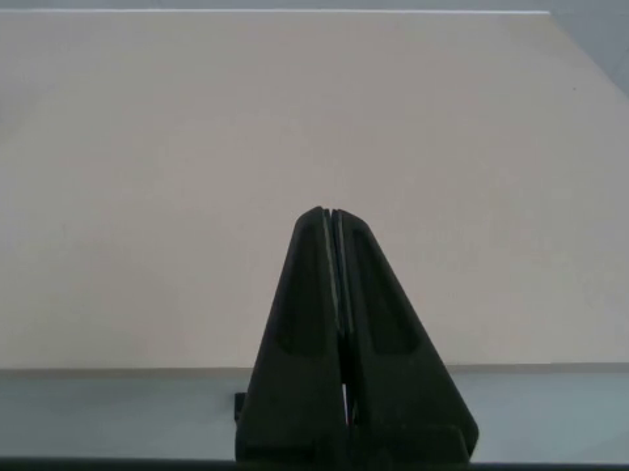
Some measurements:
Q: How far does the camera sit from pixel column 155, row 406, in inches? Number only.
A: 12.8
Q: How far does the camera sit from pixel column 243, row 209, in inches? Number only.
A: 15.4
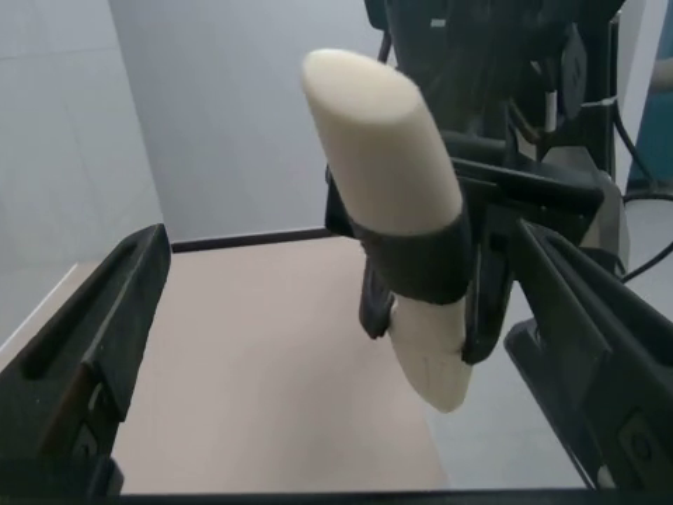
Q: How far does the camera sit from pixel column 331, row 372, in inches? Number only.
A: 23.0
Q: How far does the camera sit from pixel column 79, row 49, in inches? Number only.
A: 39.6
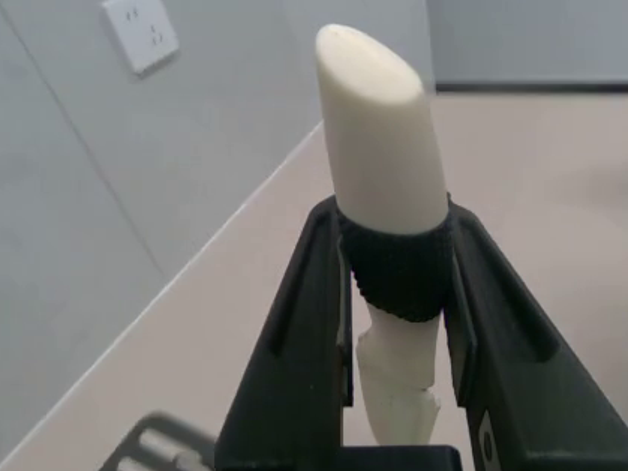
Q: How far does the camera sit from pixel column 215, row 251, in inches? Number only.
A: 30.2
Q: How far does the camera sit from pixel column 513, row 128, in inches? Number only.
A: 32.7
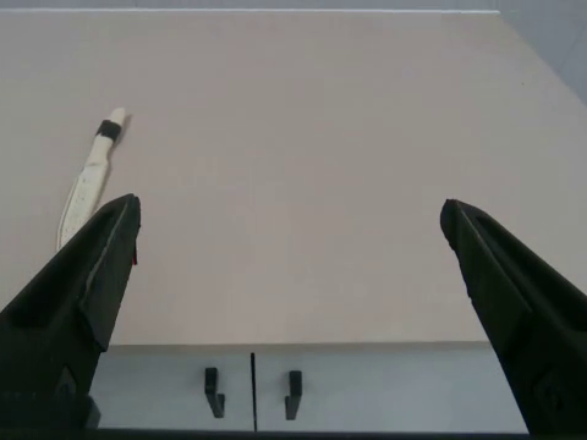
Q: How far does the camera sit from pixel column 557, row 182, in inches? Number only.
A: 16.9
Q: How far does the camera sit from pixel column 498, row 106, in inches? Number only.
A: 20.2
